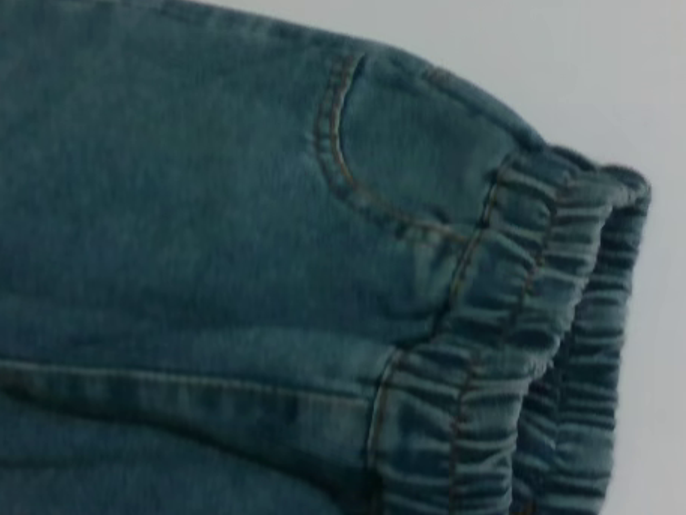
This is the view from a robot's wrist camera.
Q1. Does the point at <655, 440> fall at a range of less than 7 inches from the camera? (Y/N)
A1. N

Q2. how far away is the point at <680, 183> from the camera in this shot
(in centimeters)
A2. approximately 33.5 centimeters

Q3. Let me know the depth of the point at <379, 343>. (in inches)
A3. approximately 11.9 inches

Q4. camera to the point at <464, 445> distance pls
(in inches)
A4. approximately 10.5 inches

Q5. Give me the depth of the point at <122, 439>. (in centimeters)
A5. approximately 29.3 centimeters

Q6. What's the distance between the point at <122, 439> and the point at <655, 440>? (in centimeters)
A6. approximately 16.9 centimeters

